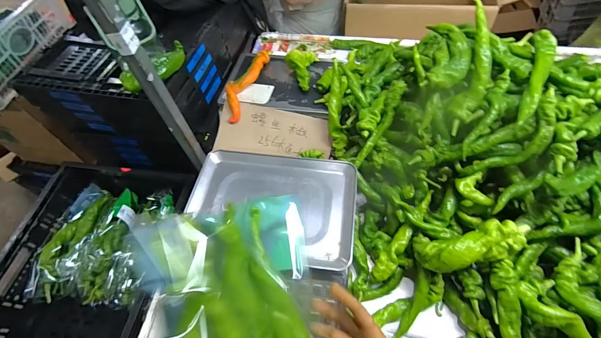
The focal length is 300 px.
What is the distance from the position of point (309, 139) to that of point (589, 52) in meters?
1.086

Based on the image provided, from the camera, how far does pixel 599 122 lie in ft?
1.633

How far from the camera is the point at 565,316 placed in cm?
45.8

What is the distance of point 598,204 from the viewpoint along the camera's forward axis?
536mm

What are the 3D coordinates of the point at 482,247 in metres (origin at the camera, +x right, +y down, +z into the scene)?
(0.316, 0.136, 0.511)

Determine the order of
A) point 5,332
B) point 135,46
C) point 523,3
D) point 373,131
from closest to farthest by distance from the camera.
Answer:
point 135,46 → point 373,131 → point 5,332 → point 523,3

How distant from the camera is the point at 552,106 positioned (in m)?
0.513

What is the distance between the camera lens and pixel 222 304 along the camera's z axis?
0.755ft

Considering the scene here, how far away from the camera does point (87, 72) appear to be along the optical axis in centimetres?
74.7

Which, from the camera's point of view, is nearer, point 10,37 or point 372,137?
point 372,137

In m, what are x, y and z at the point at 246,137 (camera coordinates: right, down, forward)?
(-0.141, -0.083, 0.793)

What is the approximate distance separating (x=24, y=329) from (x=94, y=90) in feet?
2.064

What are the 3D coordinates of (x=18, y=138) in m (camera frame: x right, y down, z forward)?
(-0.864, -0.092, 0.935)

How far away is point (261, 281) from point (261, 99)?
0.598m

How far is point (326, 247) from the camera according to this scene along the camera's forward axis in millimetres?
559

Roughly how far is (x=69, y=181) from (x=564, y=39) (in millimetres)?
2576

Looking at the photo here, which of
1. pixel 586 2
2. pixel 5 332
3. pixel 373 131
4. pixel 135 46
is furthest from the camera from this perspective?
pixel 586 2

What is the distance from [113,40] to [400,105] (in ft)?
1.812

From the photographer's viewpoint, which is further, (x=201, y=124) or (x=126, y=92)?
(x=201, y=124)

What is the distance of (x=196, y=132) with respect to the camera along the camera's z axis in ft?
2.554

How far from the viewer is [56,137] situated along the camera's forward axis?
0.921m

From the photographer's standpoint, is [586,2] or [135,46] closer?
[135,46]

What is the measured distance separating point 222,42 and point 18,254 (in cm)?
75.1
